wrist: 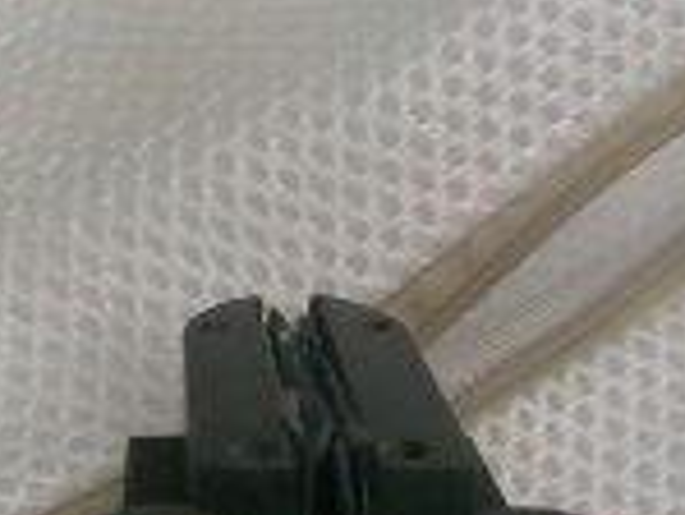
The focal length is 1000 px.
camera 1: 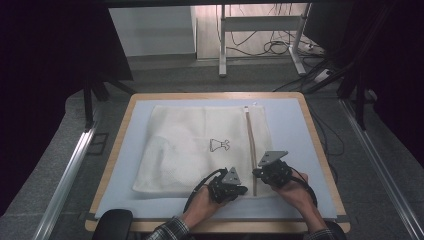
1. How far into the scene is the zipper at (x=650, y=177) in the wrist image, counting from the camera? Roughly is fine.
11 cm
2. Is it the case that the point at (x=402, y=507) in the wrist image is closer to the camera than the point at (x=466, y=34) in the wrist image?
Yes
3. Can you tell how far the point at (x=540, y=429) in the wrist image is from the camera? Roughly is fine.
10 cm
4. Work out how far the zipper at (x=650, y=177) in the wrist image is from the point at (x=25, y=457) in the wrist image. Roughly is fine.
7 cm
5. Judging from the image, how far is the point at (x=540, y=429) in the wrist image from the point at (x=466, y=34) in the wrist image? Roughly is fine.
5 cm
